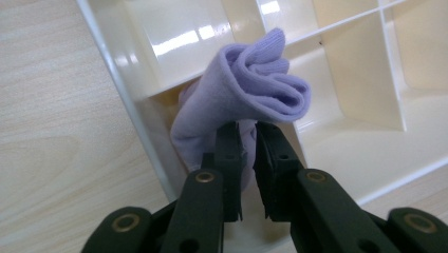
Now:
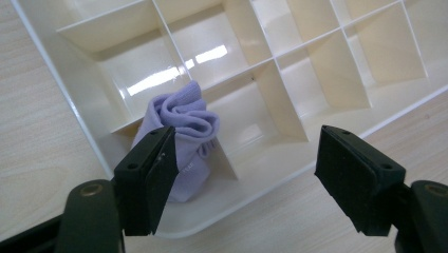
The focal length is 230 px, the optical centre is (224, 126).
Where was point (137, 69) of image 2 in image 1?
[176, 15]
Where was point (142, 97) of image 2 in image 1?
[178, 55]
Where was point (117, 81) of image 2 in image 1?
[149, 31]
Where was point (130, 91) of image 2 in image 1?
[164, 46]
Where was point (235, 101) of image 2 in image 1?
[294, 71]
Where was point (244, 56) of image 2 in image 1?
[313, 12]
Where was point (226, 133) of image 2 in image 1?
hidden
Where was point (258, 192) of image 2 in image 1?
[356, 199]
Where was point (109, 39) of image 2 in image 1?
out of view
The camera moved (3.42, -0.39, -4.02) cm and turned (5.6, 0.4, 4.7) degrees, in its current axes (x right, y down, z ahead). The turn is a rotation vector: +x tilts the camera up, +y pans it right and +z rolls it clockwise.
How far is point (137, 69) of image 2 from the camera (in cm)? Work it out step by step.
Match in image 1: (176, 15)
Lens distortion: small
With the camera's turn undone = (176, 15) rotated by (-5.6, -0.4, -4.7) degrees = (169, 46)
Parallax in x = 169 − 137 = 32 px
Pixels from centre = 169 − 224 = -55 px
Depth = (focal length × move right − pixels from centre × move ahead) / parallax = (230 × 3.42 − (-55) × (-4.02)) / 32 = (786.6 − 221.1) / 32 = 565.5 / 32 = 17.7 cm
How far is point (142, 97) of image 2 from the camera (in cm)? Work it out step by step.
Match in image 1: (178, 55)
Lens distortion: small
With the camera's turn undone = (178, 55) rotated by (-5.6, -0.4, -4.7) degrees = (173, 83)
Parallax in x = 173 − 142 = 31 px
Pixels from centre = 173 − 224 = -51 px
Depth = (focal length × move right − pixels from centre × move ahead) / parallax = (230 × 3.42 − (-51) × (-4.02)) / 31 = (786.6 − 205.02) / 31 = 581.58 / 31 = 18.8 cm
